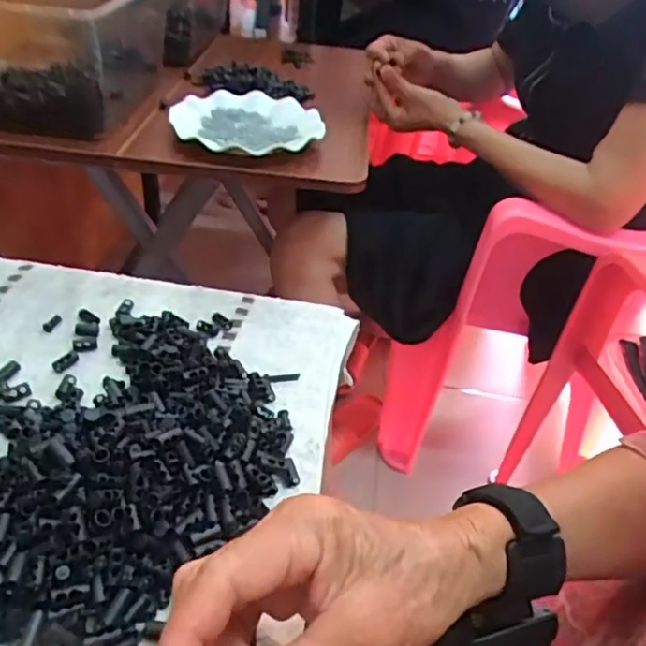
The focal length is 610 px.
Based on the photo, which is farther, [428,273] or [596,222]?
[428,273]

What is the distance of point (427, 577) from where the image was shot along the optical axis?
0.828 ft

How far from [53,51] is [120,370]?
721 millimetres

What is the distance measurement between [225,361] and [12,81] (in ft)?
1.65

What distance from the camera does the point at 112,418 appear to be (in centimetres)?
37.1

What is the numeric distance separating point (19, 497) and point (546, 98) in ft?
2.69

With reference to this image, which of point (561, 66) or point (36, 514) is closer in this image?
point (36, 514)

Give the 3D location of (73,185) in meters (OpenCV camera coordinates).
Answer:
(-0.534, -0.293, 1.314)

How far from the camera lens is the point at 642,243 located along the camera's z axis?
746 millimetres

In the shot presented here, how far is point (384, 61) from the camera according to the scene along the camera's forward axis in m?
0.83

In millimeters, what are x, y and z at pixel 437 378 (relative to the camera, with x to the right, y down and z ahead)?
(179, 87, 959)

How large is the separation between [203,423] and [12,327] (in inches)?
8.08

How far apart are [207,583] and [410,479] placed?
2.801ft

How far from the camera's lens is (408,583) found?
0.812ft

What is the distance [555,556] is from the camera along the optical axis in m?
0.29

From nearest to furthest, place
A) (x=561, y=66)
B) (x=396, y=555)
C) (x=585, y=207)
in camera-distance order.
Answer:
(x=396, y=555), (x=585, y=207), (x=561, y=66)

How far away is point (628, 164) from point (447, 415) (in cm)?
68.7

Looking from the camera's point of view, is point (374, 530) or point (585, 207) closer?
point (374, 530)

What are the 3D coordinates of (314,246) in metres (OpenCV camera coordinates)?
(-0.012, -0.102, 0.825)

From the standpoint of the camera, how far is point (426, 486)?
104.0 centimetres

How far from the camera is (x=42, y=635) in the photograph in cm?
29.4

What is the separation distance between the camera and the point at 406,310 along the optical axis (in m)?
0.84

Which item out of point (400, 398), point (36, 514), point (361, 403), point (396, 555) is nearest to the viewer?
point (396, 555)
